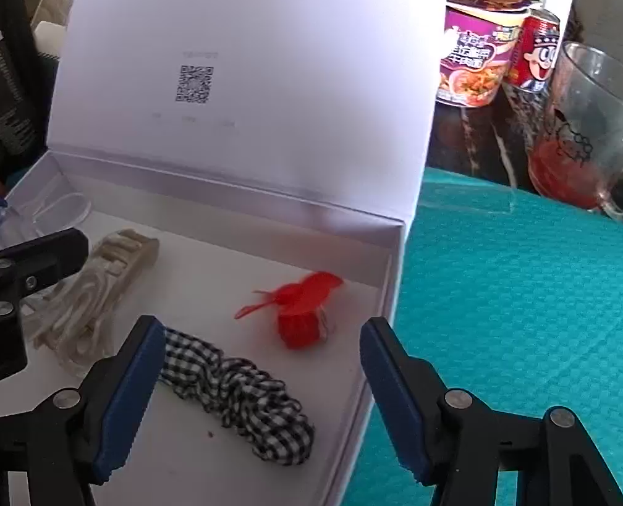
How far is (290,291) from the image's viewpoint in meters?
0.19

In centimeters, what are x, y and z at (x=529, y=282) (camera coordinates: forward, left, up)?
(19.5, -12.7, -1.9)

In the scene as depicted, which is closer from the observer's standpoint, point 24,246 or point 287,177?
point 24,246

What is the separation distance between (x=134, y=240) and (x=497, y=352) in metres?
0.20

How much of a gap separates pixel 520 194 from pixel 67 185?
30.5cm

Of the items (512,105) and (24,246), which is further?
(512,105)

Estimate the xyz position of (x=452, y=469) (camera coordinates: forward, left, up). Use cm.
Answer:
(6.2, -2.8, -4.2)

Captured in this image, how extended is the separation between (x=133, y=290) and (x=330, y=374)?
0.381 ft

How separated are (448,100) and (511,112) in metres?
0.07

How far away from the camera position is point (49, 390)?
6.29 inches

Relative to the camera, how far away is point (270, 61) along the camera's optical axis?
0.497 feet

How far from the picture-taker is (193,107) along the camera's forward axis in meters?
0.16

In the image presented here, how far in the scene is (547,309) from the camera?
0.18 metres

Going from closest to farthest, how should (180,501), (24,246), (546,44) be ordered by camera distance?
1. (24,246)
2. (180,501)
3. (546,44)

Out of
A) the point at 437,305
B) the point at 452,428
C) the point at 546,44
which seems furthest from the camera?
the point at 546,44

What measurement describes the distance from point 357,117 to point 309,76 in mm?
27

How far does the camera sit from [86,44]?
0.557 feet

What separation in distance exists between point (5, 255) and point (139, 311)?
0.328ft

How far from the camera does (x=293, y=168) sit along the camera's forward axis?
0.16 meters

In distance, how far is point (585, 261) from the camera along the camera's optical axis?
0.20 meters

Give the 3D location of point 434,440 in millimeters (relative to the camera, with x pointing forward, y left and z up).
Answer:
(73, -28, -41)

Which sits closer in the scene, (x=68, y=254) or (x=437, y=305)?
(x=68, y=254)

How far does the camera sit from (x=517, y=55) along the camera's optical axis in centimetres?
31.5
